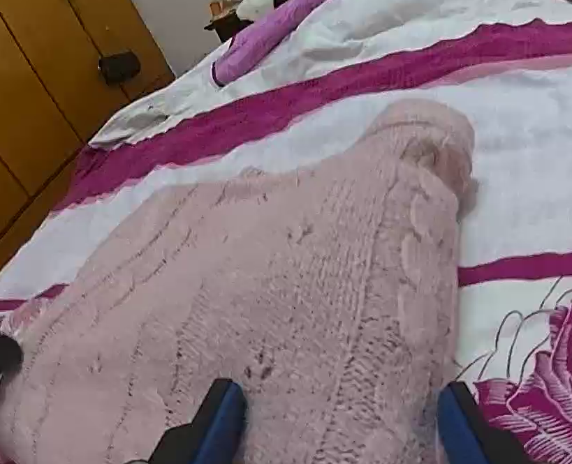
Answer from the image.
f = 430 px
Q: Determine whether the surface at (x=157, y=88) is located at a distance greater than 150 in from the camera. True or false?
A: False
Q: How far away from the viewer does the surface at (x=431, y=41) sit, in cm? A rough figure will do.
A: The surface at (x=431, y=41) sits about 46 cm away.
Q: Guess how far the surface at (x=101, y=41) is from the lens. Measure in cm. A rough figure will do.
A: It's about 196 cm away.
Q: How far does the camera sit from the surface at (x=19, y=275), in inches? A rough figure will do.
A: The surface at (x=19, y=275) sits about 19 in away.
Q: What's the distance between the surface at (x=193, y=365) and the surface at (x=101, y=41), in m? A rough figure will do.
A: 2.32 m or so.
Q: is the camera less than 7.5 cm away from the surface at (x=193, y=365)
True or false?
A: False
